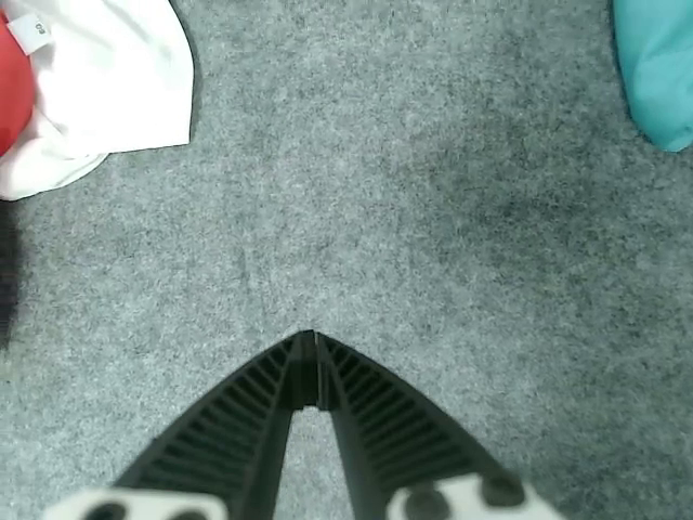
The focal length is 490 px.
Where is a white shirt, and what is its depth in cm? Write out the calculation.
Pixel: (96, 88)
Opposite edges: (37, 100), (192, 100)
Span in the image = 192 - 37 = 155 px
Physical span: about 7.7 cm
Depth = focal length * physical span / span in the image = 490 * 7.7 / 155 = 24.3 cm
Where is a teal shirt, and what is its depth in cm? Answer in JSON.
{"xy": [661, 77], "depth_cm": 20.3}
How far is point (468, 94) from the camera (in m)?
0.238
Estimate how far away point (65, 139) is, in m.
0.253
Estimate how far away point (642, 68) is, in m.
0.208
